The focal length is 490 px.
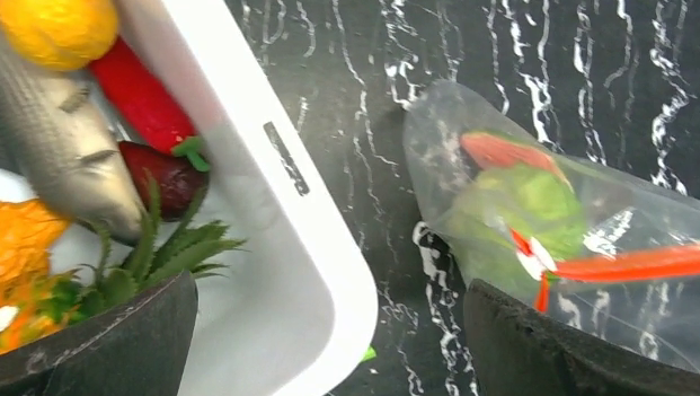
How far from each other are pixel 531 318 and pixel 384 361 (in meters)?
0.32

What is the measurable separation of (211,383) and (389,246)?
18.9 centimetres

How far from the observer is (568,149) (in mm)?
469

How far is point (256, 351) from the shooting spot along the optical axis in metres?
0.28

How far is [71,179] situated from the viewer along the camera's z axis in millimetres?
277

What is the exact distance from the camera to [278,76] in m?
0.37

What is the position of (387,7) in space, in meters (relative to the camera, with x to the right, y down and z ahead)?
(0.029, -0.151, 0.396)

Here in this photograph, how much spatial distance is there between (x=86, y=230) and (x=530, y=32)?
397mm

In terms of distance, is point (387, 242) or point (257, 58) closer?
point (257, 58)

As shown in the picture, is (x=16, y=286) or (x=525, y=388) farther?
(x=16, y=286)

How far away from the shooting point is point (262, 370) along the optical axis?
25.2 cm

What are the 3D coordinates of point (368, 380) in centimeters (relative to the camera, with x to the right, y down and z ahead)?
(1.5, 15.4, 40.4)

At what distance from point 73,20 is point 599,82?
0.45 m

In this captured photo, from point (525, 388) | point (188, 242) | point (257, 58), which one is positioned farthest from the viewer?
point (257, 58)

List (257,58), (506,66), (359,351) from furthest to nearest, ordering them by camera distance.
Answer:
(506,66) → (257,58) → (359,351)

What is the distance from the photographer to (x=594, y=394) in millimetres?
72

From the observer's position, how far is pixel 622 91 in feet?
1.61

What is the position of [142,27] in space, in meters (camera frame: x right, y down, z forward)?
(-0.114, -0.094, 0.269)

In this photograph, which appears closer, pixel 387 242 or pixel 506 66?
pixel 387 242

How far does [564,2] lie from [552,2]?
13 millimetres

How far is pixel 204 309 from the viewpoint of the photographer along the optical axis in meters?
0.34

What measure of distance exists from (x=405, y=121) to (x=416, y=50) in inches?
2.31

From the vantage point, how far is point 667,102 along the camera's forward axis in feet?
1.68
